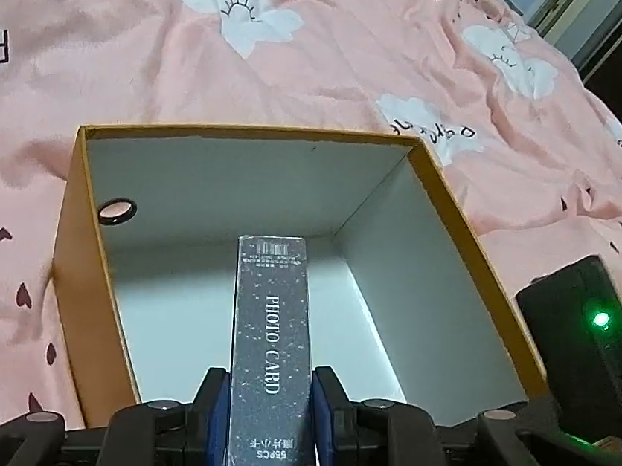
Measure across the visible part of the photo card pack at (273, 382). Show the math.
Physical size ~ 2.0 cm
Opposite edges: (231, 382), (311, 382)
Apparent size = 311 - 231 = 80 px
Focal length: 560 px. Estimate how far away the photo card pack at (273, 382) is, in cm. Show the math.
Distance = focal length * physical size / apparent size = 560 * 2.0 / 80 = 14.0 cm
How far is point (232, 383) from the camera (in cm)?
13.8
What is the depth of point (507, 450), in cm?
8.0
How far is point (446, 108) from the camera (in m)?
0.63
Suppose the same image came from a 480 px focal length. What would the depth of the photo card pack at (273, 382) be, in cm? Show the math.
Distance = focal length * physical size / apparent size = 480 * 2.0 / 80 = 12.0 cm
